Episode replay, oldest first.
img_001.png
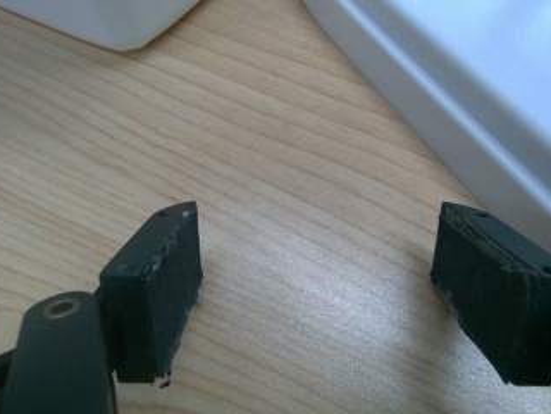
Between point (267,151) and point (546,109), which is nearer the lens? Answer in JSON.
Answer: {"value": "point (546,109)"}
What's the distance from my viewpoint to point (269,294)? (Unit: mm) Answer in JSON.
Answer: {"value_mm": 105}
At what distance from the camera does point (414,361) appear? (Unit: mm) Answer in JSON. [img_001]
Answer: {"value_mm": 95}
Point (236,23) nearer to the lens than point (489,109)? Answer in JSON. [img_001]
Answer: {"value": false}
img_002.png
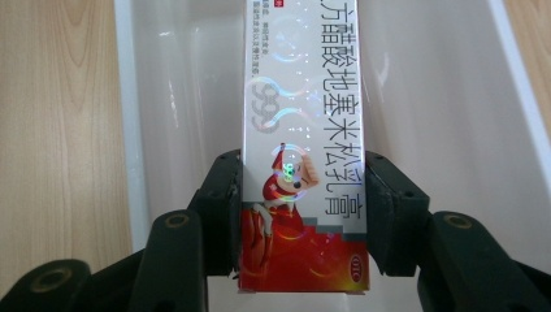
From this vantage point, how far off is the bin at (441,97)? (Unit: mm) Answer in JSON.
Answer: {"value_mm": 270}
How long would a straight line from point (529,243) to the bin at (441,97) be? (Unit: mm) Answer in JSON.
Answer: {"value_mm": 152}
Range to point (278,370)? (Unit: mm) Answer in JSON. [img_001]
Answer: {"value_mm": 96}
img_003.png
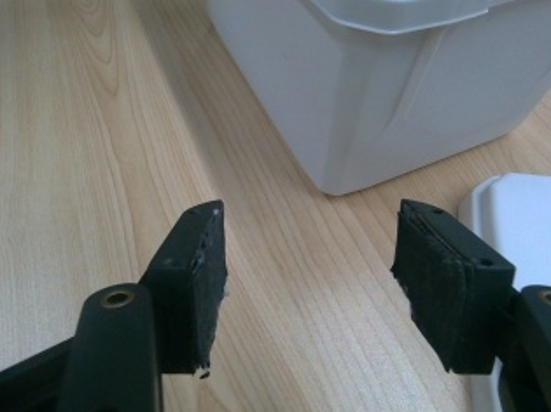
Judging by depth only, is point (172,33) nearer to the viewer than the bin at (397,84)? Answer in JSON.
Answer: {"value": false}
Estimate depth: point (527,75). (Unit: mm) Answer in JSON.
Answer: {"value_mm": 197}
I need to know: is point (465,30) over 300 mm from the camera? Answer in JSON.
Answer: {"value": false}
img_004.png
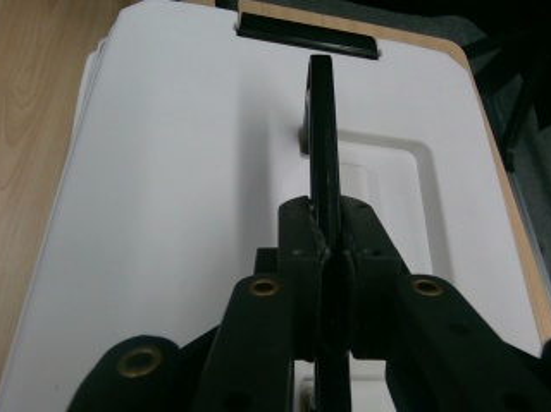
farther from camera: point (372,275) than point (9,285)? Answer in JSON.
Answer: {"value": false}
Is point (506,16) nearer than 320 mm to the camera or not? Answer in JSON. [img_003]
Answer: {"value": true}
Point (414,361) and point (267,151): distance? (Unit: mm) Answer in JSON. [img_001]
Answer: {"value_mm": 79}
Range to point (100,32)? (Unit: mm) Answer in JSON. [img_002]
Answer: {"value_mm": 248}
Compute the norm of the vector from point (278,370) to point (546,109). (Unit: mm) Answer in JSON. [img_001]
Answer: {"value_mm": 99}
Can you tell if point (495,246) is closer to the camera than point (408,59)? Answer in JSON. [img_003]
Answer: {"value": false}
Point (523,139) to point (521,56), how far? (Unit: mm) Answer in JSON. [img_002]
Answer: {"value_mm": 88}
